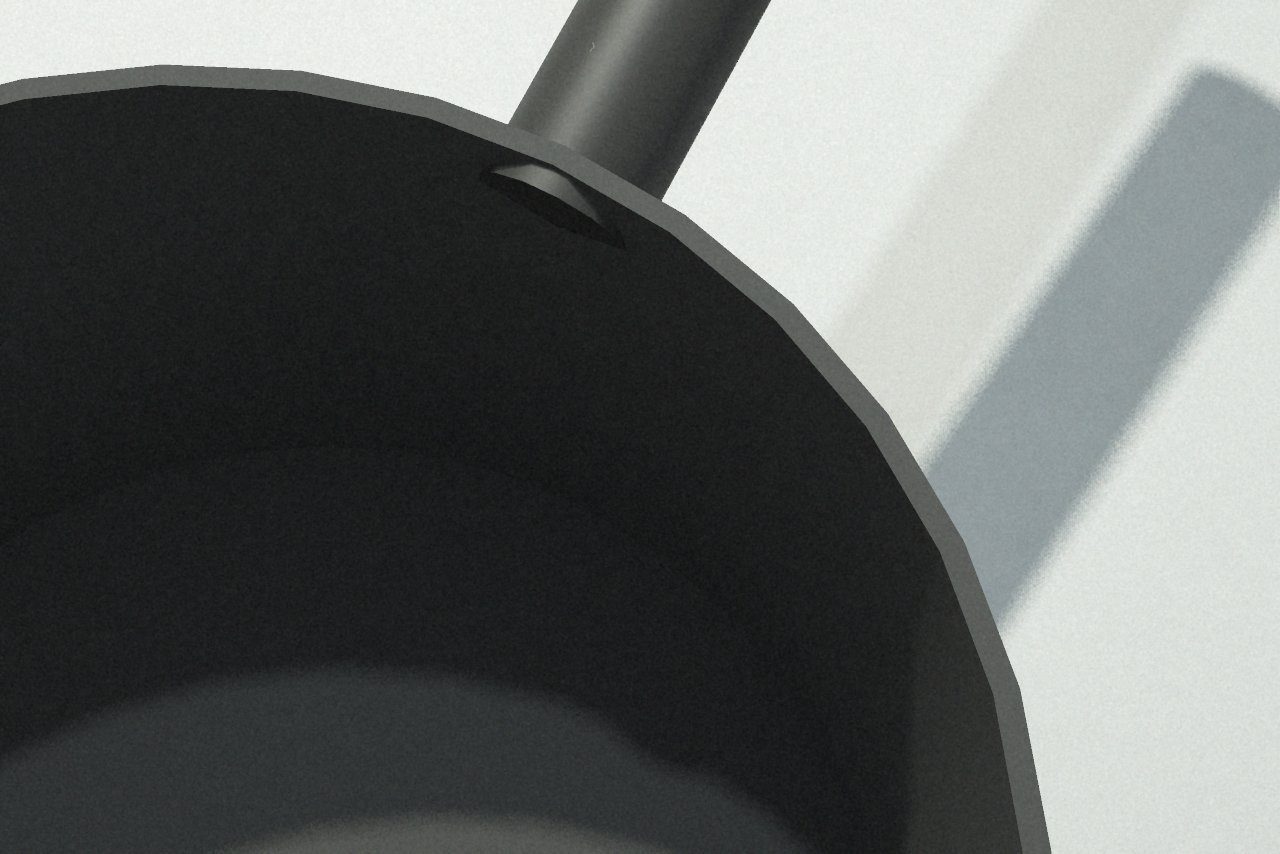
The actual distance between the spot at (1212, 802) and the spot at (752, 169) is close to 14 cm.
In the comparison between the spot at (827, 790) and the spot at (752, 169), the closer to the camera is the spot at (827, 790).
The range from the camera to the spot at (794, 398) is 24 cm.
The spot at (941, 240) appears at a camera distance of 36 cm.
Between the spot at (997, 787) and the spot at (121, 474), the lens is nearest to the spot at (997, 787).
